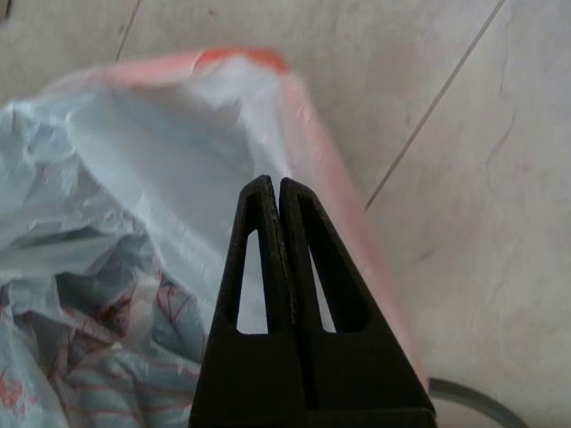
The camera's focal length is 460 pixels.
Along the viewing axis, the point at (33, 30) lies beyond the point at (468, 63) by 7 centimeters.
The distance from the camera to the point at (488, 299) is 45 centimeters.
The real-world distance between the point at (488, 299) and the point at (33, 30) is approximately 56 centimeters.
In this image, the depth of the point at (569, 396) is roughly 46 centimeters.
The point at (248, 42) lies at roughly 44 centimeters from the camera.
The camera is separated from the point at (358, 64) by 42 centimeters.
